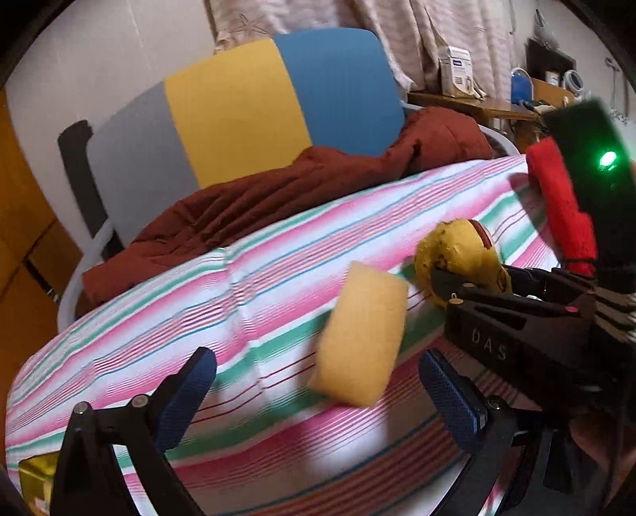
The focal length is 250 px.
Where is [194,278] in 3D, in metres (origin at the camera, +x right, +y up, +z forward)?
(-0.131, -0.001, 0.242)

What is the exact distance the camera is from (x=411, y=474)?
0.089 metres

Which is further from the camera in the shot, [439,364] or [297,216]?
[297,216]

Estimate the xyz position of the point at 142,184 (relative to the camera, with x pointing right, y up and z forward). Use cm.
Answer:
(-56.8, 30.5, 60.5)

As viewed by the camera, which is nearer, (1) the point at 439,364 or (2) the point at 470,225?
(1) the point at 439,364

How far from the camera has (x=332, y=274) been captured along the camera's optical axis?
0.203m

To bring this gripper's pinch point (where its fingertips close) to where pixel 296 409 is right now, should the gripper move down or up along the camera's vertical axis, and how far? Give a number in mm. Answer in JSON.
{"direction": "down", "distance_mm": 44}

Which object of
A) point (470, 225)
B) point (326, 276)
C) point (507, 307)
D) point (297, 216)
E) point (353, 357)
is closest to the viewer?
point (507, 307)

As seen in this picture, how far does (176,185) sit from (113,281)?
19.24 inches

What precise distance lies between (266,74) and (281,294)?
72.8 centimetres

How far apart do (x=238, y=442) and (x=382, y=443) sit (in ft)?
0.290

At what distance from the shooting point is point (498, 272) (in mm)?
128

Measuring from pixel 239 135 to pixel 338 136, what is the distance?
310mm

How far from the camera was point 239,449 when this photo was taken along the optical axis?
4.76 inches

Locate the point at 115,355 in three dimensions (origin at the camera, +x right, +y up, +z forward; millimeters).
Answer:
(-218, -84, 188)

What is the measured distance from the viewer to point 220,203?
1.191 feet

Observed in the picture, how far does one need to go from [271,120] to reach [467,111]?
0.693 meters

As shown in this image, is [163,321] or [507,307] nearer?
[507,307]

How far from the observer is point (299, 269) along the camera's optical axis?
0.703 ft

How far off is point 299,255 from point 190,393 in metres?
0.166

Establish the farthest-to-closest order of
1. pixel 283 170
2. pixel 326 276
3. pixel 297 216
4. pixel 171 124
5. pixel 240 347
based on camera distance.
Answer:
pixel 171 124 → pixel 283 170 → pixel 297 216 → pixel 326 276 → pixel 240 347

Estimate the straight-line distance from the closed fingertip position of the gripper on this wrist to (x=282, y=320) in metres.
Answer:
0.055

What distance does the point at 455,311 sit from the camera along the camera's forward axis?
0.091m

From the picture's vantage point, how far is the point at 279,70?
539mm

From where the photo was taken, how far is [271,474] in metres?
0.105

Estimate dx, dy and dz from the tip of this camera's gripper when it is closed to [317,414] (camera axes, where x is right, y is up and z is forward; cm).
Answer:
(0.1, -4.5, -0.5)

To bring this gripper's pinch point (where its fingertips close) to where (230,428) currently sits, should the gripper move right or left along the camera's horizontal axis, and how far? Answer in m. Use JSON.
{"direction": "left", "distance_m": 0.056}
